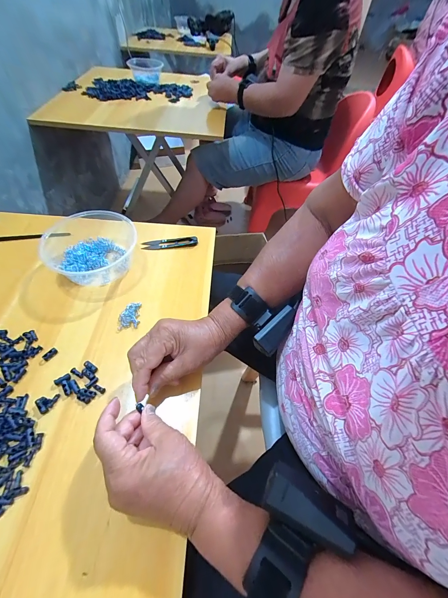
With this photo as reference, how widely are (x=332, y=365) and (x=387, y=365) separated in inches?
2.13

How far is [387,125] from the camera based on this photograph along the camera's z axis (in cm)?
21.5

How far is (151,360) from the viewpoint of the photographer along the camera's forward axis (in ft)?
0.948

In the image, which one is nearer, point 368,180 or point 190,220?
point 368,180

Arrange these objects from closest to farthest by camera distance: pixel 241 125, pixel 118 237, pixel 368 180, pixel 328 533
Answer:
pixel 328 533 < pixel 368 180 < pixel 118 237 < pixel 241 125

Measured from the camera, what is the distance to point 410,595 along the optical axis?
0.556 feet

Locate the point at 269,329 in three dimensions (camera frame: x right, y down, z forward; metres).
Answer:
(0.060, 0.040, 0.342)

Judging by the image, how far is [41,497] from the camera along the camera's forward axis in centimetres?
26.4

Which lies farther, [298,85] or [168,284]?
[298,85]

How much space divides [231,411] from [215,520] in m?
0.597

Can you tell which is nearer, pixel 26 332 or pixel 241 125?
pixel 26 332

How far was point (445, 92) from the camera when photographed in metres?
0.168

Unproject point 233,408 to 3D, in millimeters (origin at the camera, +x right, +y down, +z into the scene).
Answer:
(31, 337, 795)

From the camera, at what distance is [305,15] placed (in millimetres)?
657

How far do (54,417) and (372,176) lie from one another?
426 mm

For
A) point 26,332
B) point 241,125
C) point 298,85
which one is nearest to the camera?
point 26,332

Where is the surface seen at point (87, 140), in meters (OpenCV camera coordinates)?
(-0.551, -0.637, 1.037)

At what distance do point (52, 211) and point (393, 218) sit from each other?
3.474ft

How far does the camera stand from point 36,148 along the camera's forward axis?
31.34 inches

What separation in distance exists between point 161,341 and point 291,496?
188 millimetres

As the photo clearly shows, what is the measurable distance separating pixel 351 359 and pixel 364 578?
0.149m

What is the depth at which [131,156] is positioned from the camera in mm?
1477

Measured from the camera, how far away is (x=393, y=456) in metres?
0.166
